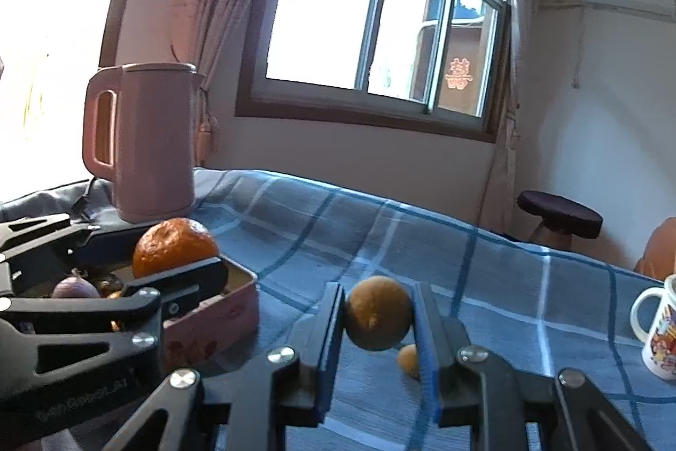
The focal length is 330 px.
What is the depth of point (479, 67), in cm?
217.5
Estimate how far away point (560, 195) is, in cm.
226.0
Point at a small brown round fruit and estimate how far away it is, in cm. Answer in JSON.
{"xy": [377, 313], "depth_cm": 10.6}
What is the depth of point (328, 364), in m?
0.08
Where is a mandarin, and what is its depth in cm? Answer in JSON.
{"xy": [174, 245], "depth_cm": 13.1}
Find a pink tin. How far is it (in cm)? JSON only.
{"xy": [214, 314], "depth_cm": 20.9}
